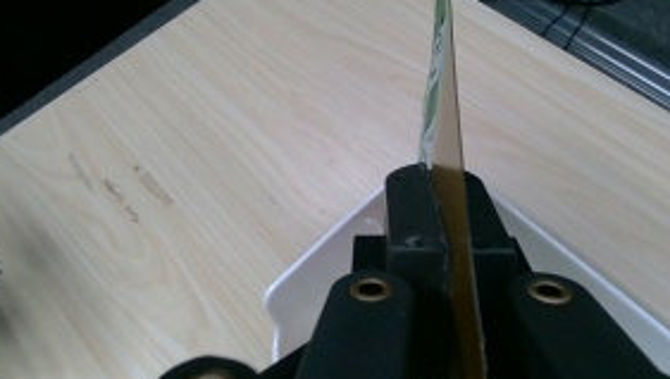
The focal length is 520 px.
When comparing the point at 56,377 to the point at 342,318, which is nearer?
the point at 342,318

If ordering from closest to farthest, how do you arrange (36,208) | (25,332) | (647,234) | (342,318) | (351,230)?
(342,318) → (351,230) → (647,234) → (25,332) → (36,208)

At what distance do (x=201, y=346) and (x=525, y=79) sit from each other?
0.313 meters

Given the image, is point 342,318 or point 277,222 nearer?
point 342,318

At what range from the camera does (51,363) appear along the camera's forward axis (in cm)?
36.1

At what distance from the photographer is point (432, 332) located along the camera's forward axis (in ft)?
0.269

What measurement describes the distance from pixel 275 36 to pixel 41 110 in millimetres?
212

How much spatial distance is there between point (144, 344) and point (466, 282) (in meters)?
0.329

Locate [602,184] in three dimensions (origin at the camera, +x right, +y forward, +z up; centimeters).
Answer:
(19.2, 35.7, 0.3)

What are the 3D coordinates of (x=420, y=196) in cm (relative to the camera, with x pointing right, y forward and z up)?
(1.7, 9.9, -0.1)

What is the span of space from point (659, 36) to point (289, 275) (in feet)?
4.400

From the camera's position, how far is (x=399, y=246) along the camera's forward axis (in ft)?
0.266

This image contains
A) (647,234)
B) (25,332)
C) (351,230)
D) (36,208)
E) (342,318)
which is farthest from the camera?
(36,208)

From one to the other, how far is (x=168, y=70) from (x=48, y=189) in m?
0.137

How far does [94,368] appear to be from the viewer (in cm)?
35.4

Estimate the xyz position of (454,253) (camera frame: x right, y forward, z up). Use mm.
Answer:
(19, 80, -10)

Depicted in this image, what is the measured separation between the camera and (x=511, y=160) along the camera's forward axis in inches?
14.84

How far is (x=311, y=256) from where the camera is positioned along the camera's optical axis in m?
0.266

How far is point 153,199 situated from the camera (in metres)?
0.408

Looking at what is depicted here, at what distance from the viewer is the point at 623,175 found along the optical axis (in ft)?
1.174

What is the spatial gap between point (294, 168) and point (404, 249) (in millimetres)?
324

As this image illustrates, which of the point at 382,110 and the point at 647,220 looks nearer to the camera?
the point at 647,220

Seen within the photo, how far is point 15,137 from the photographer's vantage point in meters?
0.457
